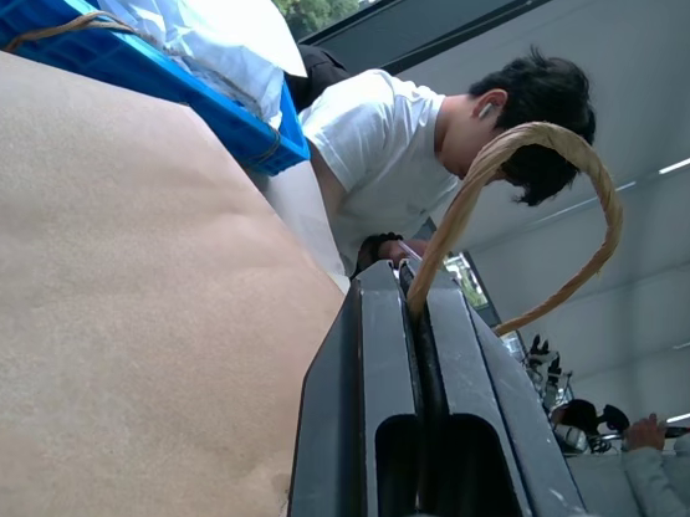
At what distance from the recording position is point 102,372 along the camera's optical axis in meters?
0.12

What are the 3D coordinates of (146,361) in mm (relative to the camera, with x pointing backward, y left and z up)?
(-127, 51, -26)

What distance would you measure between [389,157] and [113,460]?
2.713 feet

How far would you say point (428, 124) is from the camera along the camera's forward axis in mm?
891

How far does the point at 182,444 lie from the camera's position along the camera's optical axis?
0.448ft

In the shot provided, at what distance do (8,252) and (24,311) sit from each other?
0.02 metres

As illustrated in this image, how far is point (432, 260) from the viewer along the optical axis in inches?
3.08

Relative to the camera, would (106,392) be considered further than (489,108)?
No

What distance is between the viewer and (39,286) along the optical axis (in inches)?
4.84

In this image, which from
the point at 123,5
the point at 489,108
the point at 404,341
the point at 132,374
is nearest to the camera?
the point at 404,341

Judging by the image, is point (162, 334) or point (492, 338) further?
point (162, 334)

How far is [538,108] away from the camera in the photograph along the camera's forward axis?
0.80 metres

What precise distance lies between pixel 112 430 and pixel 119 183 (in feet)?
0.27

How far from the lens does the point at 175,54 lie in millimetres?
351

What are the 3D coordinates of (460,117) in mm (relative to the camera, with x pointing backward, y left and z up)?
(-872, -208, 255)

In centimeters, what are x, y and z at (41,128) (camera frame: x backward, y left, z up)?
(-14.8, 9.1, 3.9)

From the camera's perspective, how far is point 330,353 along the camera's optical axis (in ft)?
0.23

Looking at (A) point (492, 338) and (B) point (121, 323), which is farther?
(B) point (121, 323)

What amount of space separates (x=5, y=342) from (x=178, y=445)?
51mm

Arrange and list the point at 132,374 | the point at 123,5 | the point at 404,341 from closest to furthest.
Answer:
the point at 404,341
the point at 132,374
the point at 123,5

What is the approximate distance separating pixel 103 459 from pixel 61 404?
1.7cm

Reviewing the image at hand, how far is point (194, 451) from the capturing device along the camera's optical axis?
138 mm

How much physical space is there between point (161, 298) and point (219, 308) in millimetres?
18
